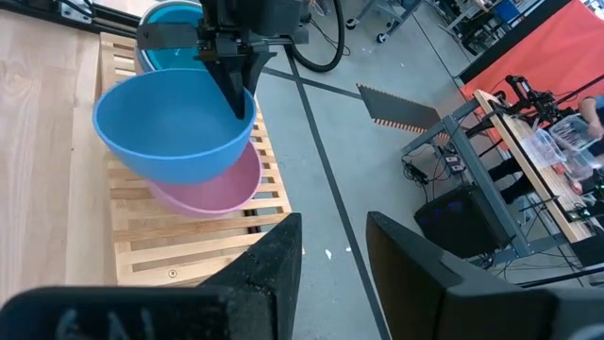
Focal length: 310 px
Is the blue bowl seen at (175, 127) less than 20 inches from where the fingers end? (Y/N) Y
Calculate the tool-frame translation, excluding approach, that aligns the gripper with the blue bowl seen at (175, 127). left by 6.7 inches, then down by 1.0 inches
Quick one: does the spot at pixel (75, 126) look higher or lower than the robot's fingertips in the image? higher
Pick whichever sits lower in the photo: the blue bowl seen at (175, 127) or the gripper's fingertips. the gripper's fingertips
